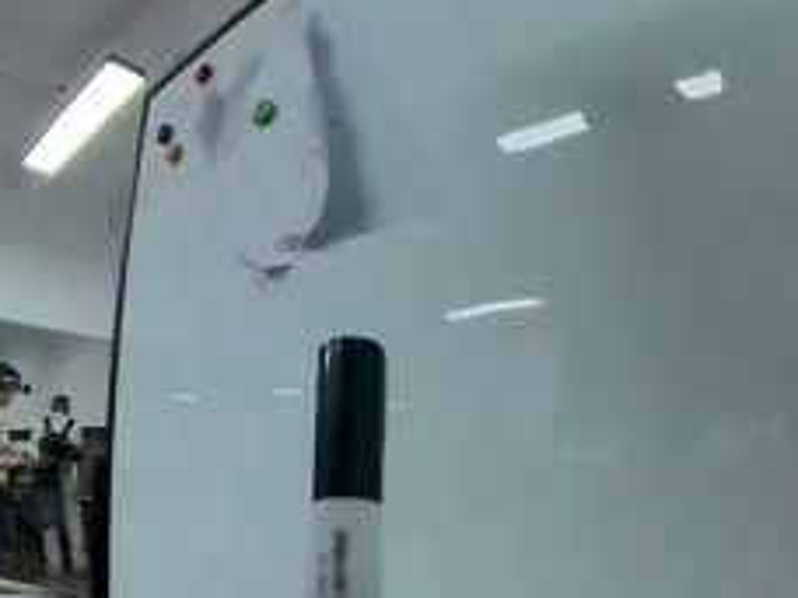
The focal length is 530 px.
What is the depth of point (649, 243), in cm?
26.8
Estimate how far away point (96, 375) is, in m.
3.873
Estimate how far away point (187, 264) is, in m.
0.595
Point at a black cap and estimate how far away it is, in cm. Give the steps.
Position in the image: (348, 389)
Opposite edges: (346, 496), (355, 335)
Apparent size = sqrt((355 - 346)^2 + (496 - 335)^2) = 161 px
Actual size: about 3.7 cm
Depth = focal length * actual size / apparent size = 530 * 3.7 / 161 = 12.2 cm
